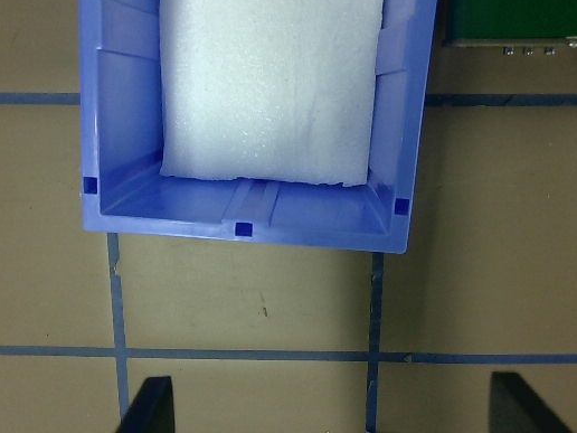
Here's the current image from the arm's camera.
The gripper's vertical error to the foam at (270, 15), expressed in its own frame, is 16.9 cm up.
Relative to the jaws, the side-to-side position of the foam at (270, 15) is 2.7 cm left.
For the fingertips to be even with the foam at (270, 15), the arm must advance 24.1 cm.
